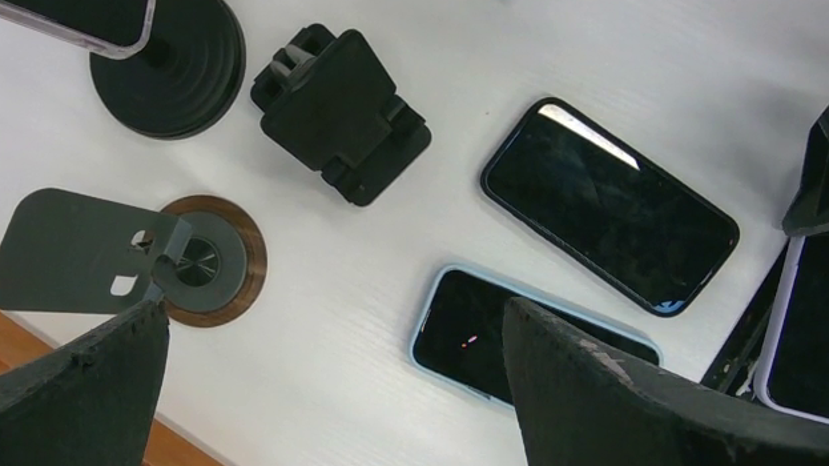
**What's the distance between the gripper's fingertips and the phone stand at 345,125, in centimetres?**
about 19.5 centimetres

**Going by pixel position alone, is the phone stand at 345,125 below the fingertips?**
no

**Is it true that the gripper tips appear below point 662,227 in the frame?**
yes

